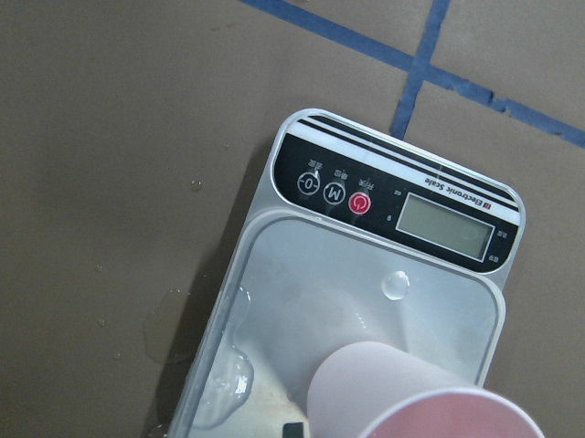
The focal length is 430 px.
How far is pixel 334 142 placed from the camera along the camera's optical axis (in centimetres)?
22.1

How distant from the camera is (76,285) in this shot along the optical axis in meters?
0.22

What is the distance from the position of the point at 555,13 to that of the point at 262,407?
0.925ft

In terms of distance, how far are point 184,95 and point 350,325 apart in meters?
0.15

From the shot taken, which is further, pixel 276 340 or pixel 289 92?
pixel 289 92

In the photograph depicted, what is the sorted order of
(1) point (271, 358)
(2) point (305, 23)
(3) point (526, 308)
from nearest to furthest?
(1) point (271, 358) → (2) point (305, 23) → (3) point (526, 308)

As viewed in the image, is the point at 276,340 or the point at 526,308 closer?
the point at 276,340

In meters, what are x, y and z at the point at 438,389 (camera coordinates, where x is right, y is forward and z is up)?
(0.051, 0.149, -0.059)

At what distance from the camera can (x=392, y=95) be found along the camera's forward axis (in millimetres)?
242

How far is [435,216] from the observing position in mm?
229

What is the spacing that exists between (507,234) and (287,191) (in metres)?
0.12

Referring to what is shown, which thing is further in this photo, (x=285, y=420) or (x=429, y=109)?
(x=429, y=109)

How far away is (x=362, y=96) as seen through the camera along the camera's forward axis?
240 millimetres

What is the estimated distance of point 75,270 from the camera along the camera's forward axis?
0.22 meters

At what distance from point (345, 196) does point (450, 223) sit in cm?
6.0

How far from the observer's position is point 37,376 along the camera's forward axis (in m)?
0.22

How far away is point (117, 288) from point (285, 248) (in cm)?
9.4

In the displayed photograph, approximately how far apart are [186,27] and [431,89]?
0.14m

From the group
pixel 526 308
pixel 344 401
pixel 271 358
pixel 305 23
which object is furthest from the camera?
pixel 526 308

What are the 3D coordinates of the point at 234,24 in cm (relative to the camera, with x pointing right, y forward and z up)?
(-3.1, 22.8, 10.6)

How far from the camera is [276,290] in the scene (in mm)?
211

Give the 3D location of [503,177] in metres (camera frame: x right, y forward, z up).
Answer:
(0.126, 0.254, 0.026)

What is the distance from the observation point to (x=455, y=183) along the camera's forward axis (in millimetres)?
230
